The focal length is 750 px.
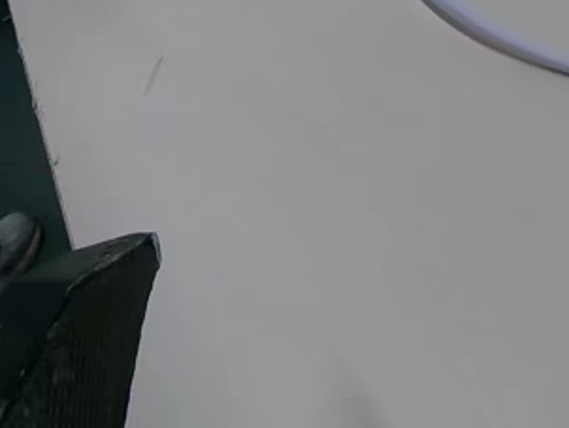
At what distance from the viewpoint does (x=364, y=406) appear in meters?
0.17

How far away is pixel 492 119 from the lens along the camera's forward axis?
20.2 centimetres

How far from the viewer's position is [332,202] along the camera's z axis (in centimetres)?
20.2

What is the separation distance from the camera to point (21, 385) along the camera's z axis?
6.4 centimetres

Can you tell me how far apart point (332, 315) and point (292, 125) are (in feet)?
0.21

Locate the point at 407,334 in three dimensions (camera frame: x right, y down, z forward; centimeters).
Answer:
(2.9, 2.8, 17.6)

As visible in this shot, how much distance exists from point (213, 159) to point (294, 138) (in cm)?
2.6

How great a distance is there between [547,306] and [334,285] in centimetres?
5.2

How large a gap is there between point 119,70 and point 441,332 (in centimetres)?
15.2

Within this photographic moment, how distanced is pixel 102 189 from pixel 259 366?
8.5cm

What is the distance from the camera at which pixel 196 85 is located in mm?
248

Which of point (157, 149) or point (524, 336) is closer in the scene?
point (524, 336)

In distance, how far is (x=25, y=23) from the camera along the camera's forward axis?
0.962 ft

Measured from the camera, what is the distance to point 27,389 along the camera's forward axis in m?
0.07

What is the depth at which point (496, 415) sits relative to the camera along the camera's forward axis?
0.16 metres

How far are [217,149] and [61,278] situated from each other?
153 mm

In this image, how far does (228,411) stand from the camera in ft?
0.60

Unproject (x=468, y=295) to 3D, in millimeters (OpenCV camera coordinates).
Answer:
(44, 19, 177)

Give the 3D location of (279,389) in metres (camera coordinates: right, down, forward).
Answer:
(-0.001, 0.042, 0.182)
